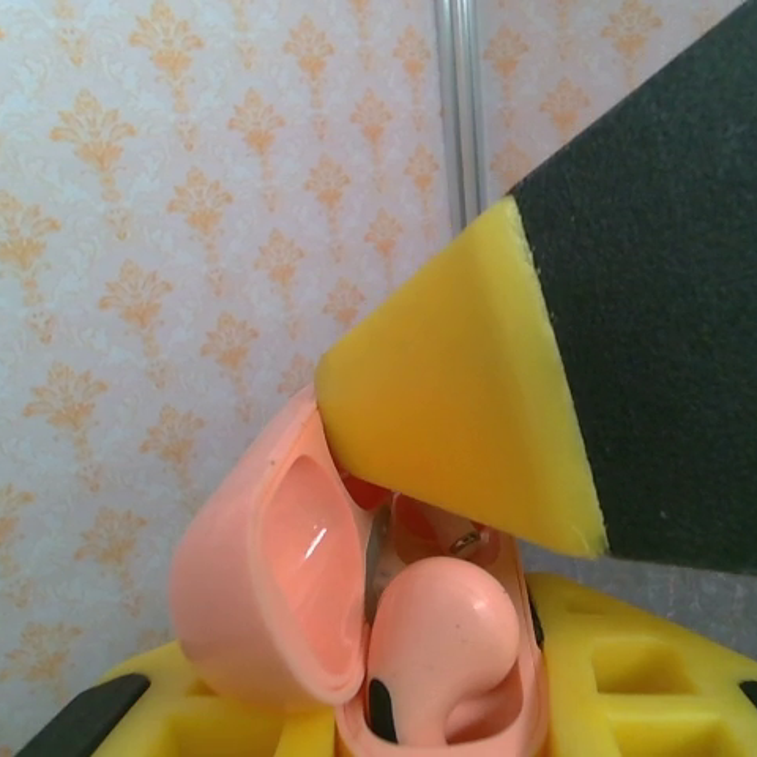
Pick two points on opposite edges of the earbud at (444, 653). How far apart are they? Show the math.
Actual size: about 1.4 cm
Opposite edges: (369, 643), (512, 663)
Apparent size = sqrt((512 - 369)^2 + (663 - 643)^2) = 144 px
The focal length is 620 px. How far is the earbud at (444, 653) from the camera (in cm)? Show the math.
Depth = focal length * actual size / apparent size = 620 * 1.4 / 144 = 6.0 cm
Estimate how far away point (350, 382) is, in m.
0.07
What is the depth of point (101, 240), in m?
0.46
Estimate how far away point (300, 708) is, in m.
0.06
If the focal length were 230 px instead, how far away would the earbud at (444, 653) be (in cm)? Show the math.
Depth = focal length * actual size / apparent size = 230 * 1.4 / 144 = 2.2 cm
